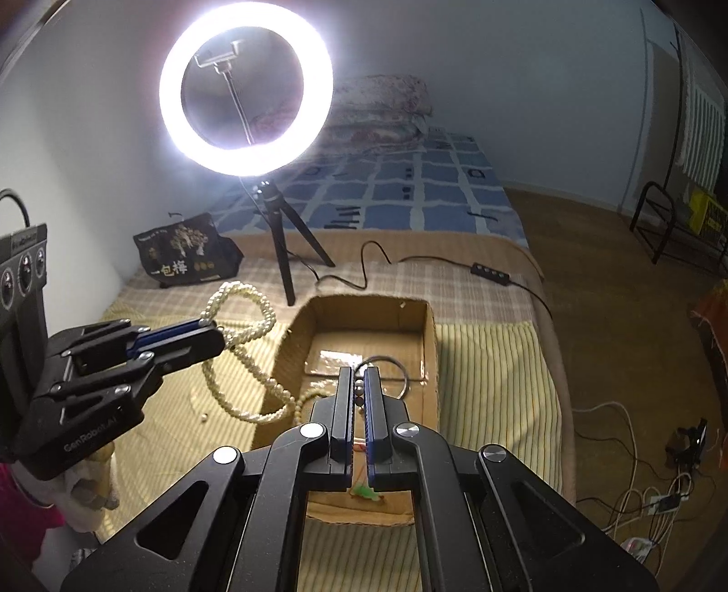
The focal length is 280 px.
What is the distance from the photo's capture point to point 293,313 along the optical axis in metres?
0.45

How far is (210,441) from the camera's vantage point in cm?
30.0

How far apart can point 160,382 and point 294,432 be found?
0.09 meters

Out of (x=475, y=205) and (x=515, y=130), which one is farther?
(x=515, y=130)

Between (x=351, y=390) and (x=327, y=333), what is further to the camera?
(x=327, y=333)

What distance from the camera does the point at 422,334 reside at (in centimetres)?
37.3

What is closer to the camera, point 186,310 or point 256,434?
point 256,434

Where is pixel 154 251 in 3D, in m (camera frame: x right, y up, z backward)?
(-0.439, 0.112, -0.481)

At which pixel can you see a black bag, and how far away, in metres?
(187, 254), 0.491 metres

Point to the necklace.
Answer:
(254,417)

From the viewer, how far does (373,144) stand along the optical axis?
97.5 cm

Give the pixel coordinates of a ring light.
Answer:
(246, 86)

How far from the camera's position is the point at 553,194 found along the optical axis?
1.31m

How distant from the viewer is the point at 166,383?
14.42 inches

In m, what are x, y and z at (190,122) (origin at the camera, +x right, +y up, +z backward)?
(-0.240, 0.257, -0.285)

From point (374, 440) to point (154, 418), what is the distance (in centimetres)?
43.0

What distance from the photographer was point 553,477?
214 millimetres

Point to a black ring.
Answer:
(403, 370)

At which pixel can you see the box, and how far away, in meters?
[364,313], 0.376 meters

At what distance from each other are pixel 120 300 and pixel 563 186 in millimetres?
2120

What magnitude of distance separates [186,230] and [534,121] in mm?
1646

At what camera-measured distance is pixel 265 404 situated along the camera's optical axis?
27.1cm
